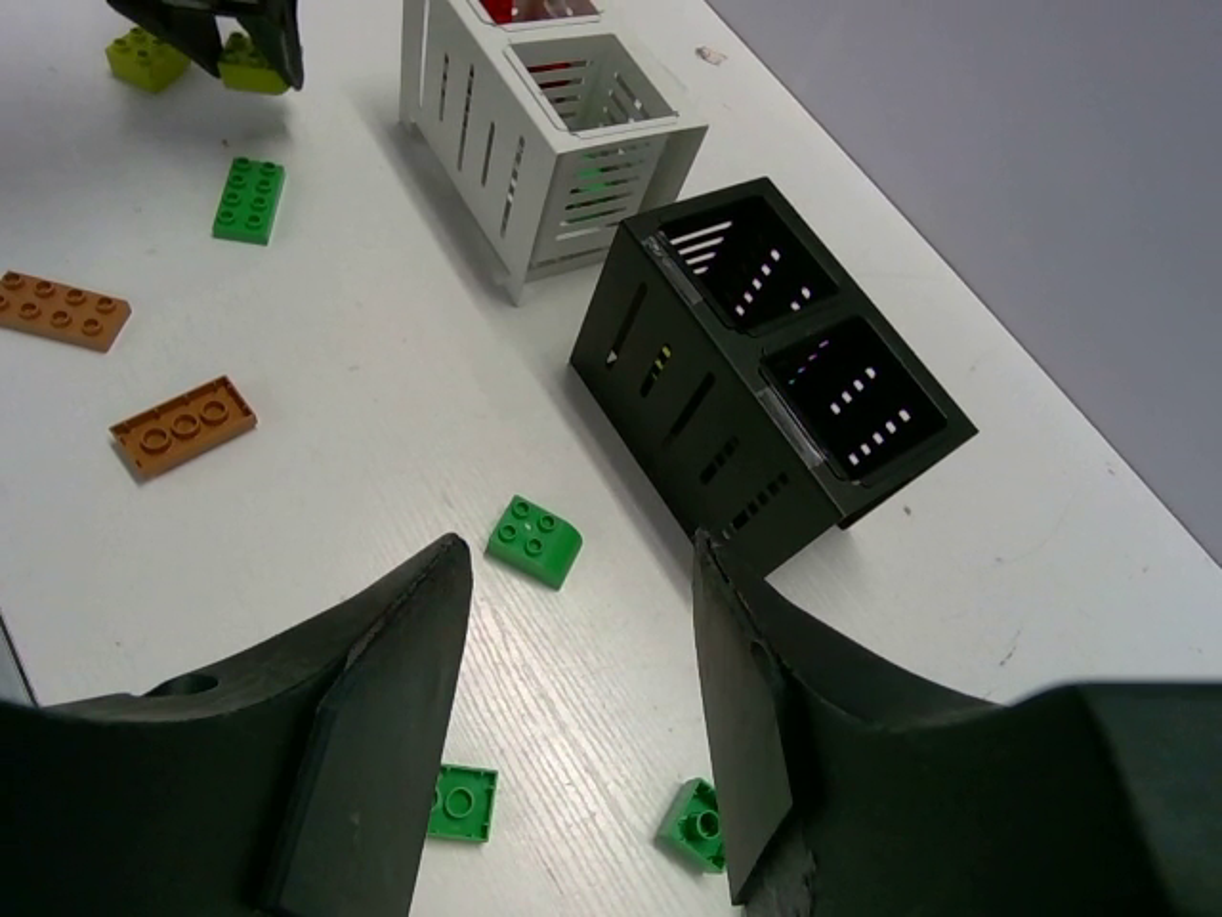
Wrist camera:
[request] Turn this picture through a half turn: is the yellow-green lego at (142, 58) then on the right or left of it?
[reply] right
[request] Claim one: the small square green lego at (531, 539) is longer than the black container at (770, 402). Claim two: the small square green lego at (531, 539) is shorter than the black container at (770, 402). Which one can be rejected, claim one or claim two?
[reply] claim one
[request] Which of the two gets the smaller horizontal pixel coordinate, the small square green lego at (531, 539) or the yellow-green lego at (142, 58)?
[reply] the yellow-green lego
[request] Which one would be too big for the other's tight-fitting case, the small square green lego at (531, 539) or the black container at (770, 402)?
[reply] the black container
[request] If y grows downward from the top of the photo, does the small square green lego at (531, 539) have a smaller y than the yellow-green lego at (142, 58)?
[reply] no
